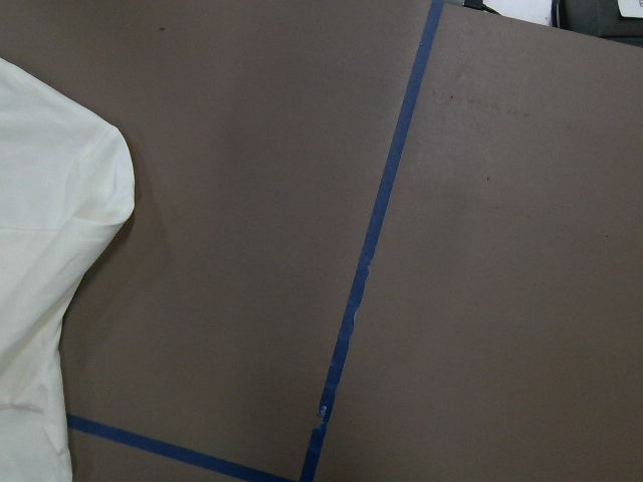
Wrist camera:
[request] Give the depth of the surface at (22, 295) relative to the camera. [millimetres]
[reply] 344 mm.
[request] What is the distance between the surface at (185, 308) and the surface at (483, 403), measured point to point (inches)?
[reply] 9.4 in.
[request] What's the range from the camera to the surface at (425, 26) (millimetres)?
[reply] 380 mm.
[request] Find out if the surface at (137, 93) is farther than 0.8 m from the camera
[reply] No.
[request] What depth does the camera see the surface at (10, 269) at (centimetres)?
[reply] 36.9 cm.
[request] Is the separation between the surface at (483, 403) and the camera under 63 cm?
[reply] Yes.
